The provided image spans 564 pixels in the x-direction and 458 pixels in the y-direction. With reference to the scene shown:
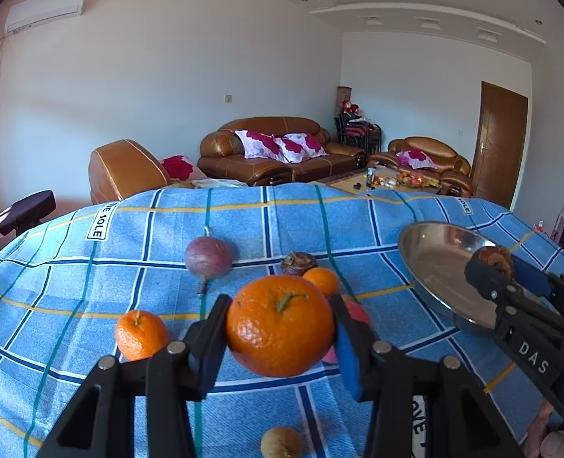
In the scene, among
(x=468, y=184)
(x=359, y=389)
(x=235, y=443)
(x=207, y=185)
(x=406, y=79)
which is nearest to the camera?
(x=359, y=389)

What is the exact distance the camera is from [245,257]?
29.7 centimetres

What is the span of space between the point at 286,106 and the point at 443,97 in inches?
102.64

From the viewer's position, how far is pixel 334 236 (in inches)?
12.66

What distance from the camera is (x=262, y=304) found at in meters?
0.092

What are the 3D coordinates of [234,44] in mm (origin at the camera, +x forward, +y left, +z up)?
(2255, 549, 2198)

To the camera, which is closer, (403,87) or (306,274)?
(306,274)

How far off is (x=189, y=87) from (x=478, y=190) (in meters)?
4.439

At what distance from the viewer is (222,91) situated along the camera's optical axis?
7.944 ft

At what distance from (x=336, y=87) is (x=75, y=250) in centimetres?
469.5

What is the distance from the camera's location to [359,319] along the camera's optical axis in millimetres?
162

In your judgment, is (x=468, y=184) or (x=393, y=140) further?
(x=393, y=140)

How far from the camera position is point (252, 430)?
0.120m

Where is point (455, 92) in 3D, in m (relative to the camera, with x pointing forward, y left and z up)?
(2.749, -2.814, 2.255)

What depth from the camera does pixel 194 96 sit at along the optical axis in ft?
7.234

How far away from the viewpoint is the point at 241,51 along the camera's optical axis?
7.741ft

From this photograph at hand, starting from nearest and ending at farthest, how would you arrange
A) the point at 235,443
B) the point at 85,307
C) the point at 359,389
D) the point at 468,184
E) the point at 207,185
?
the point at 359,389 → the point at 235,443 → the point at 85,307 → the point at 207,185 → the point at 468,184

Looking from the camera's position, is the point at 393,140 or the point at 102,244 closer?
the point at 102,244

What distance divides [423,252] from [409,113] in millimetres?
4154

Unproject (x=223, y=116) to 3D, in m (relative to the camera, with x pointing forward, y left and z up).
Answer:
(2.564, 0.666, 1.308)

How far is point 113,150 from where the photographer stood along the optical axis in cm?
103.5

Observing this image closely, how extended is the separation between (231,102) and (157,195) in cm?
270.3

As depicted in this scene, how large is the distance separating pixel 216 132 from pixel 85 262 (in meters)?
2.525
